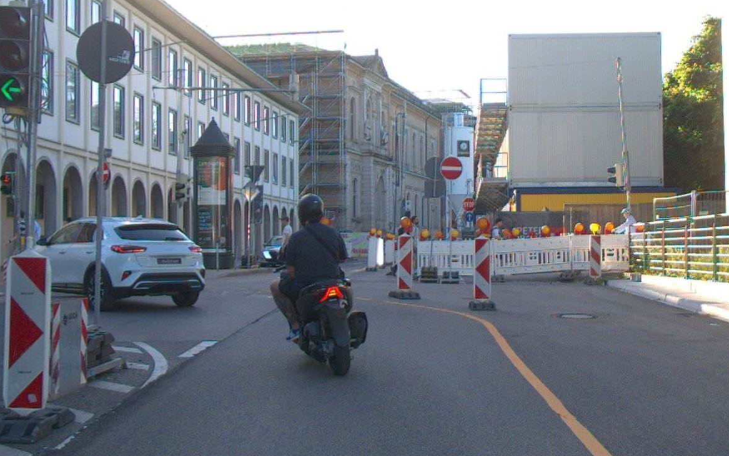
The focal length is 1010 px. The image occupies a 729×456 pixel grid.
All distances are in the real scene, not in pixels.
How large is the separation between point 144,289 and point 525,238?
14022mm

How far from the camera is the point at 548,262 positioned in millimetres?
27817

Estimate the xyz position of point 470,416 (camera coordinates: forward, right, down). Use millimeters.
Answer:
(7673, 807, 1367)

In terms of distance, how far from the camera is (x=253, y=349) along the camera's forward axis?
38.3 feet

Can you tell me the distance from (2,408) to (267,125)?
217ft

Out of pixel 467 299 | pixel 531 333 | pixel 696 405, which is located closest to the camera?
pixel 696 405

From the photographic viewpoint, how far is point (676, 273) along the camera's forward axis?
908 inches

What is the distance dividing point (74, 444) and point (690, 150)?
41.5 m

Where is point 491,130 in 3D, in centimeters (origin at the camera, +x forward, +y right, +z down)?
(4855, 614, -449)

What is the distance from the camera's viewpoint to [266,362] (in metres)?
10.6

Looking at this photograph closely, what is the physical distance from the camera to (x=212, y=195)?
1493 inches

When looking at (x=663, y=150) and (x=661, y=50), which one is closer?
(x=661, y=50)

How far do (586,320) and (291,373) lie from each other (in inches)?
265

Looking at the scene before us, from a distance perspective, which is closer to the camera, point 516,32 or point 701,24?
point 516,32

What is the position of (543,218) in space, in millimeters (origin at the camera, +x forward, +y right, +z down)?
(32333, 5777, -282)

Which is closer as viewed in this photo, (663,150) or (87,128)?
(87,128)

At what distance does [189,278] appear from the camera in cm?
1691

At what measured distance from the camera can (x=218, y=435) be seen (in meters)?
7.14

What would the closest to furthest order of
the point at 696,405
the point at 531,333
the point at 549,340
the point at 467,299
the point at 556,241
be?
the point at 696,405 → the point at 549,340 → the point at 531,333 → the point at 467,299 → the point at 556,241

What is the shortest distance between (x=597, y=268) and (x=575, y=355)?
15.6m

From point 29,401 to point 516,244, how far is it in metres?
21.7

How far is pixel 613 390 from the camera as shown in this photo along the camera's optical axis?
29.2 ft

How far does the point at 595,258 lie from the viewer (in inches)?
1039
